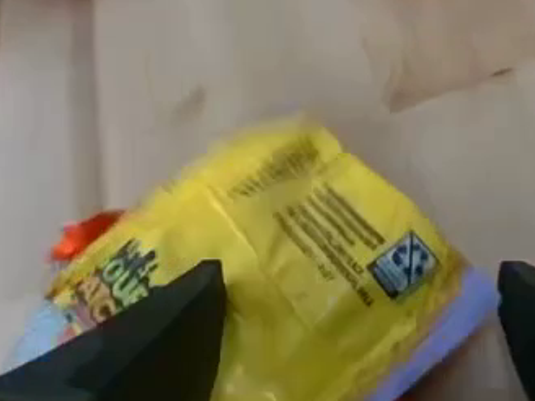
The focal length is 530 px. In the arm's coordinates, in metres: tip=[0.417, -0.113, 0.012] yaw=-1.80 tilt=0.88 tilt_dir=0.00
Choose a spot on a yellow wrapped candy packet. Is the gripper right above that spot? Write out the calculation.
Yellow wrapped candy packet: at (287, 268)
Where the gripper would land: (364, 283)
Gap right in the picture ≈ -0.014 m
Gap up in the picture ≈ 0.002 m
Picture right, in the arm's axes = (cos(yaw), sin(yaw)) = (cos(-1.80), sin(-1.80)) = (-0.227, -0.974)
Picture up, in the arm's axes = (-sin(yaw), cos(yaw)) = (0.974, -0.227)
Move = gap right × picture right + gap up × picture up = -0.014 × (-0.227, -0.974) + 0.002 × (0.974, -0.227) = (0.005, 0.013) m
Goal = tip + move = (0.417, -0.113) + (0.005, 0.013) = (0.422, -0.100) m
Distance to move = √(0.005² + 0.013²) = 0.014 m
Lined up (within 0.02 m)? 0.014 < 0.02, so yes
